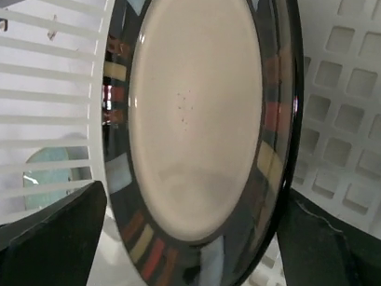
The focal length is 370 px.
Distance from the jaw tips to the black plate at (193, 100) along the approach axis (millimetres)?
55 millimetres
